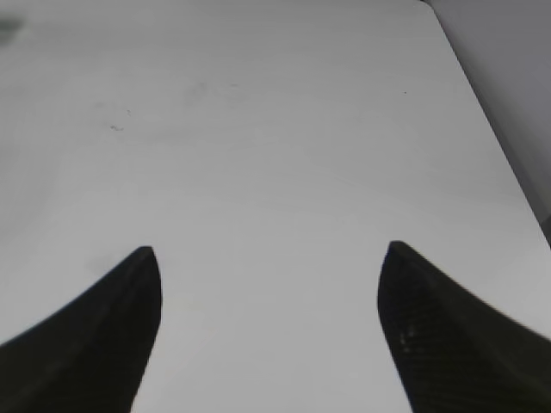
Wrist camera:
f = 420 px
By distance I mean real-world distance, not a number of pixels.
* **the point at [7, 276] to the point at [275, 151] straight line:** 25.1 cm
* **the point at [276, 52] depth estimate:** 52.7 cm
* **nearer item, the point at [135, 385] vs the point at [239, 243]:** The point at [135, 385]
